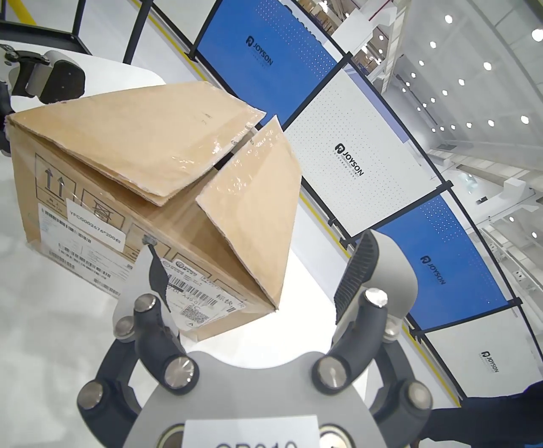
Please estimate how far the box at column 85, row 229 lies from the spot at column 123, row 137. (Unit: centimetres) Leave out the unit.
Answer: 8.4
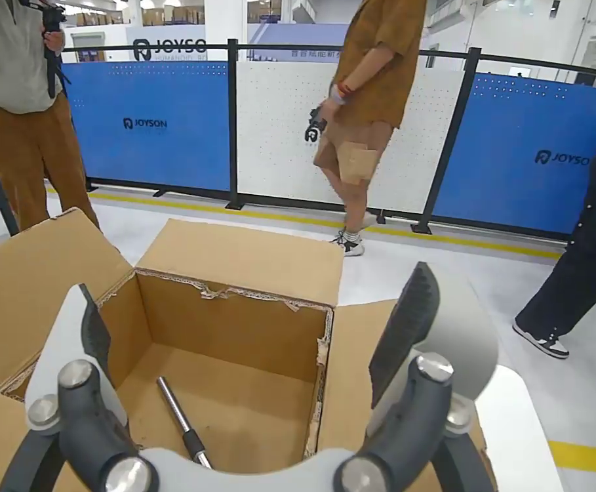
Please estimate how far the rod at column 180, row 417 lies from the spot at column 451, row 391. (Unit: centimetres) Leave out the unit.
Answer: 41.4
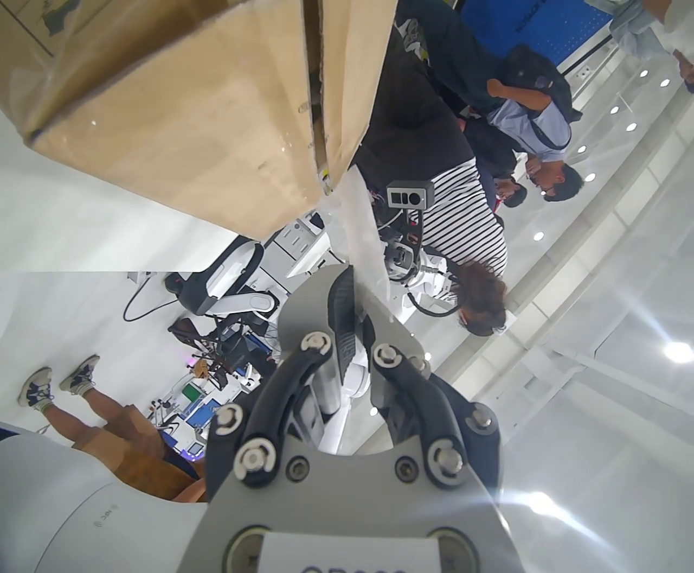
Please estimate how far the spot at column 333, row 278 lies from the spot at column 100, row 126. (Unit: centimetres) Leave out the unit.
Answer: 10.8
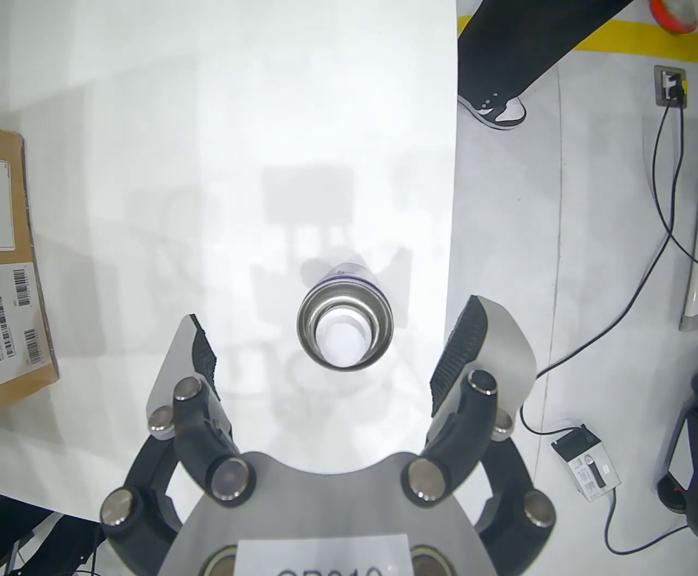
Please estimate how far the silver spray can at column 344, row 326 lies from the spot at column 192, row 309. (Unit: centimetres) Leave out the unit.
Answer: 17.4
